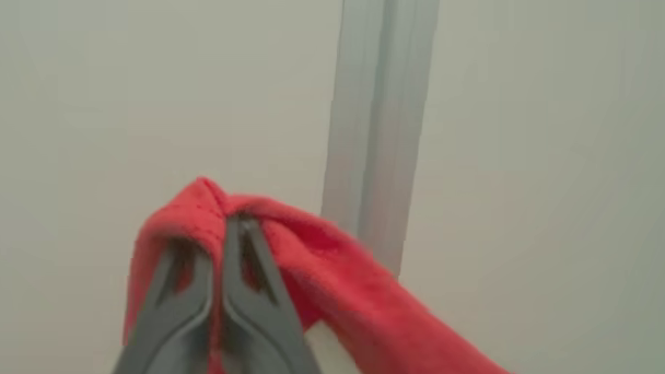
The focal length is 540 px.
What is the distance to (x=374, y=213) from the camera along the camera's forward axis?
0.30 m

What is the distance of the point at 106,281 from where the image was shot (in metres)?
0.22

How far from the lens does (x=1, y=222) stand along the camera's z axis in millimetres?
215

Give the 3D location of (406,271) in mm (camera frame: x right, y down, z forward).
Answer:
(42, 50, 335)

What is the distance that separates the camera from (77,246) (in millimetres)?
221

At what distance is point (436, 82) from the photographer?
0.32 meters

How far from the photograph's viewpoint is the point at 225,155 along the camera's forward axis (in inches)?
10.23

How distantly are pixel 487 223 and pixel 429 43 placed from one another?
0.389 feet

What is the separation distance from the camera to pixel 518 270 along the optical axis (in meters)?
0.39

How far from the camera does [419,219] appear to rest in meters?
0.33

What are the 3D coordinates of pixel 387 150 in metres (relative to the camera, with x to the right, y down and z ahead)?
(0.028, -0.020, 0.305)

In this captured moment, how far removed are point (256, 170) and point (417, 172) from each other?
0.10 m

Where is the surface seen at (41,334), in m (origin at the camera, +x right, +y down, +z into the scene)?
(-0.127, 0.066, 0.213)

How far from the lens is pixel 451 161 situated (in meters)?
0.33
